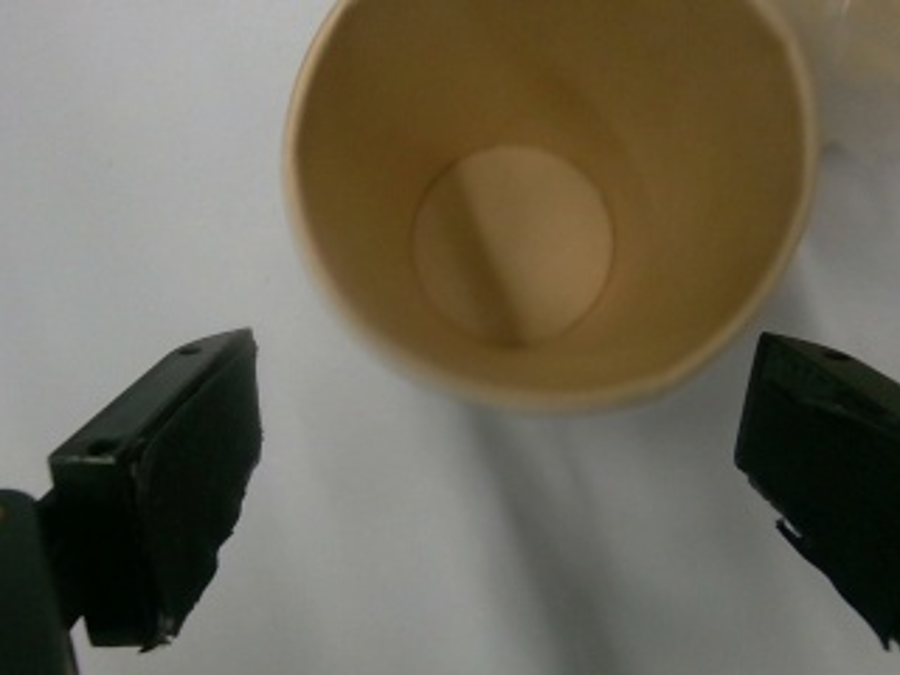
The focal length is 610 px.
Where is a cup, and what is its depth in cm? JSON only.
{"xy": [552, 147], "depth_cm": 16.0}
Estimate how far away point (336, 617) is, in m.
0.170
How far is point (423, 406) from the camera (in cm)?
16.9
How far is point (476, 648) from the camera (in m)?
0.167
